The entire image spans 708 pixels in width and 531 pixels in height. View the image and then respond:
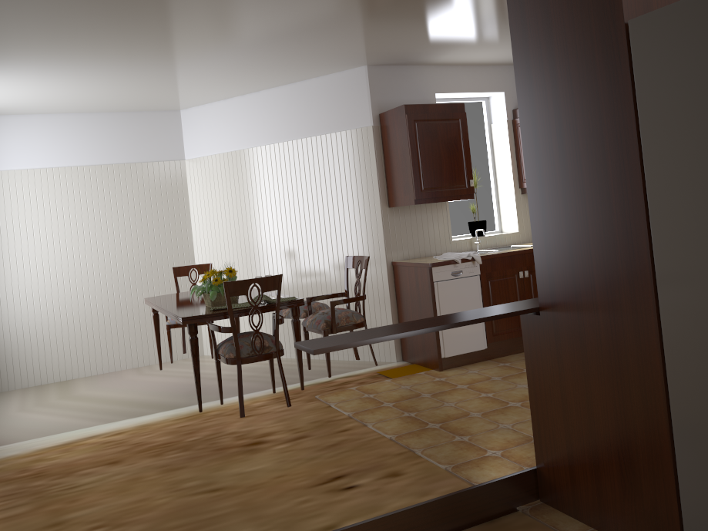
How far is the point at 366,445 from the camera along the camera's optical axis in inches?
148

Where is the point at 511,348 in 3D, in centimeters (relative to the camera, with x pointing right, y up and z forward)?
(124, -65, 544)

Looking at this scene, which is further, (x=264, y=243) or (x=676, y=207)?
(x=264, y=243)

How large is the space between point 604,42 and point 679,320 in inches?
36.2

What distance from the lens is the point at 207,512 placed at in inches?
123

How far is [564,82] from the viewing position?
2.36m

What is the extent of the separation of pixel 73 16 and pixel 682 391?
3.38 m

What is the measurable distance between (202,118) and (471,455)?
14.5 feet

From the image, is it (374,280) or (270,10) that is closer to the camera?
(270,10)

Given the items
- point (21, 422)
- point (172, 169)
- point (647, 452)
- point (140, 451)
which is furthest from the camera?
point (172, 169)

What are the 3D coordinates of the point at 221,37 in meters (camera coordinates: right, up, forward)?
(-0.85, 1.45, 4.25)

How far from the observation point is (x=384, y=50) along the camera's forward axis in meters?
5.03

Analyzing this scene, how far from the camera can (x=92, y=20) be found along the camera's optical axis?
12.0 feet

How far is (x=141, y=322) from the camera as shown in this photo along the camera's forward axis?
6.63m

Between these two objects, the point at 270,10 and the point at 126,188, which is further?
the point at 126,188

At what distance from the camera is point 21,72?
4.63 meters

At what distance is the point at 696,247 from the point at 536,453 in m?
1.19

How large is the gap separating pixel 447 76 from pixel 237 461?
367cm

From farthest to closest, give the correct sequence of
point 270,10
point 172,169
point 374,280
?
point 172,169 → point 374,280 → point 270,10

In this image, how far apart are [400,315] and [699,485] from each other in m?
3.58

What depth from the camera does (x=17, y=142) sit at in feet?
20.1

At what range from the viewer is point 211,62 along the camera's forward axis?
4.89 metres

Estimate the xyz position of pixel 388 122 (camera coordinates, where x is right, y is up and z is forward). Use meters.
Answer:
(0.28, 1.15, 5.41)
